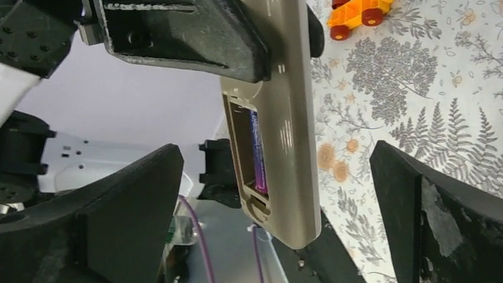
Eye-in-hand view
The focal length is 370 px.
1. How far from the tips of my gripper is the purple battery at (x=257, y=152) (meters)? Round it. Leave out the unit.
0.01
